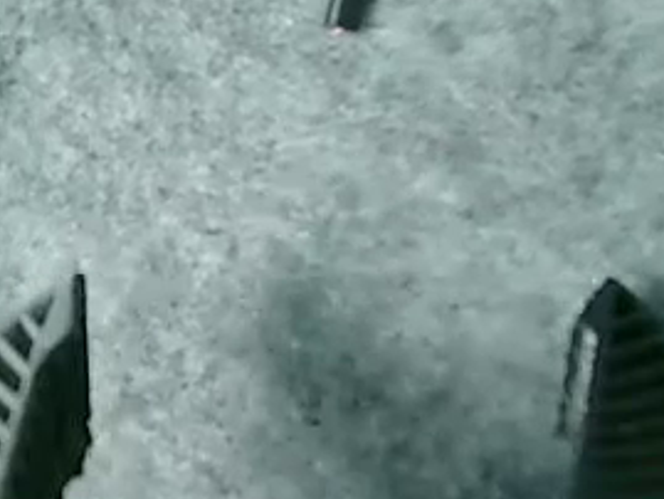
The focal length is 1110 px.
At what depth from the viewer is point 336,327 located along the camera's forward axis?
0.463ft

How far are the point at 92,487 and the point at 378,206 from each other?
5.3 cm

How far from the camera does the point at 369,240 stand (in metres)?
0.140

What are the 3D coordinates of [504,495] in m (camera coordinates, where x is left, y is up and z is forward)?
(-0.020, -0.028, 0.137)

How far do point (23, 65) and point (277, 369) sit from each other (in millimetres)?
55

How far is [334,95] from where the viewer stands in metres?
0.141

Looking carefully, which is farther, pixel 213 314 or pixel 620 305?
pixel 213 314

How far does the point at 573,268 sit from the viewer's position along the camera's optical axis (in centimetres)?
13.5

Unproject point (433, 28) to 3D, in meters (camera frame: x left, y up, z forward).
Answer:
(-0.013, 0.027, 0.138)

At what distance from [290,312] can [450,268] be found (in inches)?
0.82

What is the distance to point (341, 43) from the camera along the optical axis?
141 millimetres

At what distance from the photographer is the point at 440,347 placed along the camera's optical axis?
0.138m

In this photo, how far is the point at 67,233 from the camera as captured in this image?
149 mm

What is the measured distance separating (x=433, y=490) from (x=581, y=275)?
31 millimetres

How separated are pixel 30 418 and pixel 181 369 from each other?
4.5cm

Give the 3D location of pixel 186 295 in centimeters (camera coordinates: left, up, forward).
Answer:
(1.9, -0.6, 14.5)

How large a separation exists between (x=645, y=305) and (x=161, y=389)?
0.197 ft

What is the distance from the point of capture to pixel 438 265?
13.8cm

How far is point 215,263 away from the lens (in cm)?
14.5

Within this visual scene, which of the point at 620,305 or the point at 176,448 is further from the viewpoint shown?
the point at 176,448
